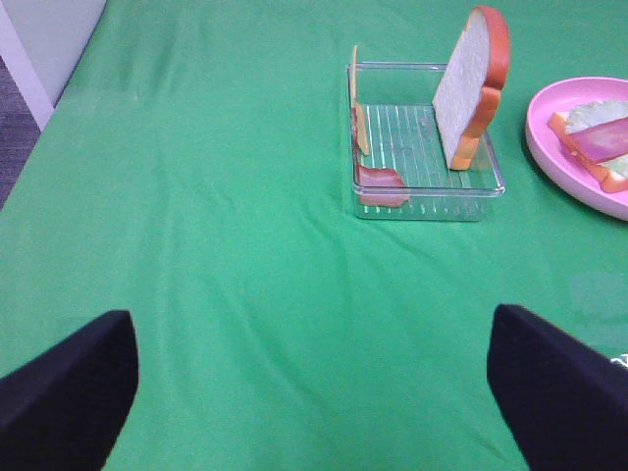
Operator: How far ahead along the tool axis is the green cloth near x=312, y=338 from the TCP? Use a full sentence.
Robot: Counting only the direction the gripper points, the green cloth near x=312, y=338 is ahead of the jaw tips by 22.2 cm.
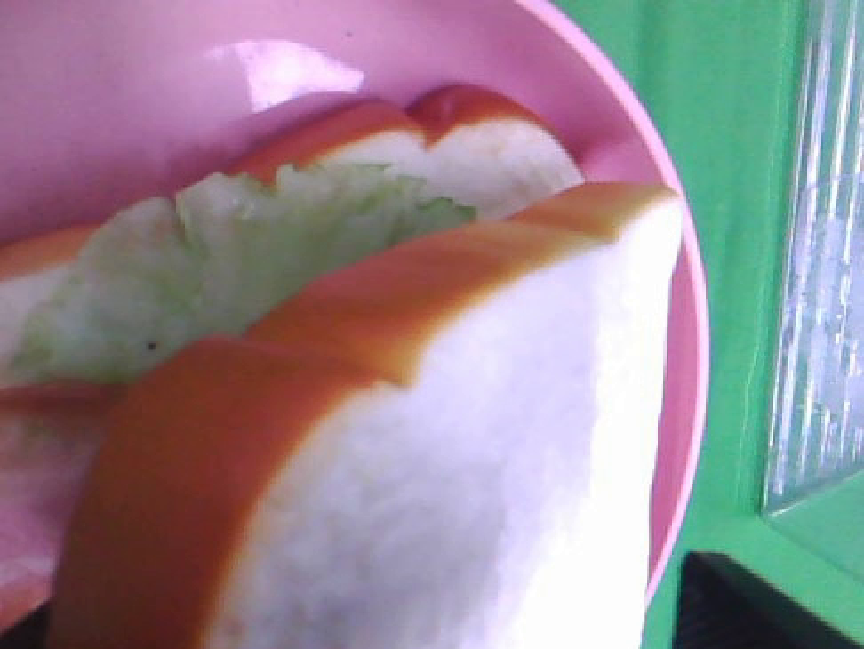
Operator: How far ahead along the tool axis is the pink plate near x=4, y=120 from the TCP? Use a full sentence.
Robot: Counting only the direction the gripper points, the pink plate near x=4, y=120 is ahead of the jaw tips by 4.5 cm.
